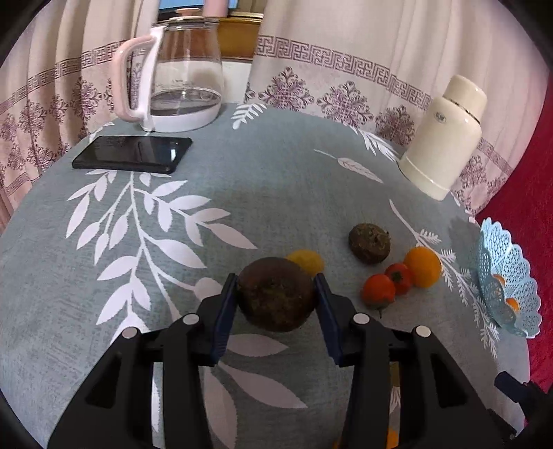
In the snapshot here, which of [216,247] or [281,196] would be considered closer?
[216,247]

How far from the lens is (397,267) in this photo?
15.5cm

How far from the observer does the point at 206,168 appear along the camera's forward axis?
22.4 cm

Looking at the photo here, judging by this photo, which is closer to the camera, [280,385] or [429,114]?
[280,385]

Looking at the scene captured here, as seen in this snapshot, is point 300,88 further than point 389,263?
Yes

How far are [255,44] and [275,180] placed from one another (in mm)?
356

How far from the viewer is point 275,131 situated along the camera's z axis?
32.3 cm

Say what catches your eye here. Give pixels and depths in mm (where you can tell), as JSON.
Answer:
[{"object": "grey-green worktop", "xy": [242, 193], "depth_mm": 207}, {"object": "curtain", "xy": [363, 45]}, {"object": "dark brown round fruit", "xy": [277, 294], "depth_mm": 101}, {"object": "black phone", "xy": [133, 154], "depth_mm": 209}, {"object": "small yellow fruit", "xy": [306, 261]}, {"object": "glass kettle", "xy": [180, 79]}]

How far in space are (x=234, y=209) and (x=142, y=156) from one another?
14.0 centimetres

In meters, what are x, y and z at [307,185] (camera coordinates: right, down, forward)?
(0.037, -0.046, 0.237)

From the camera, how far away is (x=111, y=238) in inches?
5.43

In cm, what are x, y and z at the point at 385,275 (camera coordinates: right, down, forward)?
(8.8, 3.9, 14.9)

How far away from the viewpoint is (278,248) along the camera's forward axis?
17.1 cm

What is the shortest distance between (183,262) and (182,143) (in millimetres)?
174

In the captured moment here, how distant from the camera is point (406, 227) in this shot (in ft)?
0.735

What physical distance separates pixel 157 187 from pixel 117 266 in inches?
3.70

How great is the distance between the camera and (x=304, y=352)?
11.8 centimetres

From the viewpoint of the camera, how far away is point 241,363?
0.106m
